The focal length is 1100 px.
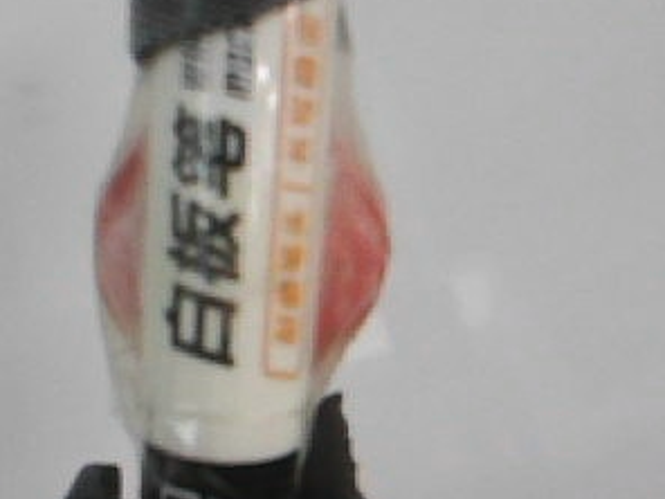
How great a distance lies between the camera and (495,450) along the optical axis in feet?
0.982

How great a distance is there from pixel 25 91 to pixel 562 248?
13.8cm

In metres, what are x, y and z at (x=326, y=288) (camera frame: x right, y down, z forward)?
(-0.001, 0.004, 0.099)

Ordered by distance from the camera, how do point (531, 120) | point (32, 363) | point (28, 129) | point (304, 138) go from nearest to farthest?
point (304, 138) → point (28, 129) → point (32, 363) → point (531, 120)

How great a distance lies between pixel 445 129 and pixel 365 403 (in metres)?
0.071

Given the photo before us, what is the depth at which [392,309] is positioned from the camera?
0.266 m

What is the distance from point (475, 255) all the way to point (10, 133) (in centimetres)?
11.5

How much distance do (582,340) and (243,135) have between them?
0.221 metres

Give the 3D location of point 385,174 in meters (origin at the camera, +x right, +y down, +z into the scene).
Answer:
(0.012, -0.017, 0.250)

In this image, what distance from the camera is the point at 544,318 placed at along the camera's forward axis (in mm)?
286

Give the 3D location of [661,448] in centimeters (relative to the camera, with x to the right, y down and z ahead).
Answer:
(9.2, 5.6, 32.0)

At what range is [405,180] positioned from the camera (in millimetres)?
253

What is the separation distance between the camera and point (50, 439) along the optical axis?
9.64 inches

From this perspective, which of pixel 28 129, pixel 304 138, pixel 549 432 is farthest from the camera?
pixel 549 432

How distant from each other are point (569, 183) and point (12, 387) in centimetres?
13.9

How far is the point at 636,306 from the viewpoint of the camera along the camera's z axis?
0.296 meters

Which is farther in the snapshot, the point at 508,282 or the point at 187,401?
the point at 508,282

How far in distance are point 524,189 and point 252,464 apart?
7.16 inches

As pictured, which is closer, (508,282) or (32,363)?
(32,363)

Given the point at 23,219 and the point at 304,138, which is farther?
the point at 23,219

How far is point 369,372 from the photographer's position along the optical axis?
27.1 centimetres

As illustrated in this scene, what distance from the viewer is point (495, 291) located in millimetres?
277

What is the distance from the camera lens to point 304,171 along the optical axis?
0.298 feet
